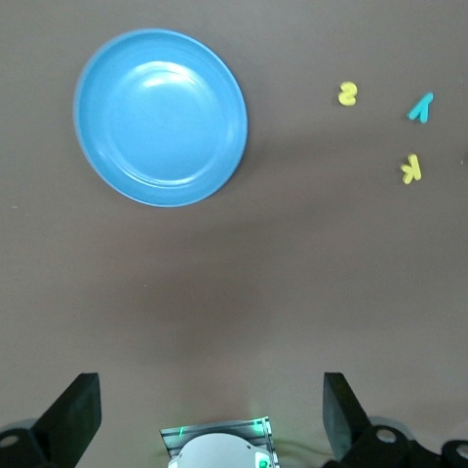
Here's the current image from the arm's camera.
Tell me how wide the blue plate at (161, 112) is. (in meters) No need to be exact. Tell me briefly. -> The blue plate at (161, 112) is roughly 0.20m across.
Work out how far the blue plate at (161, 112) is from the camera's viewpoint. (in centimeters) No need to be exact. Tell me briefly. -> The blue plate at (161, 112) sits 45cm from the camera.
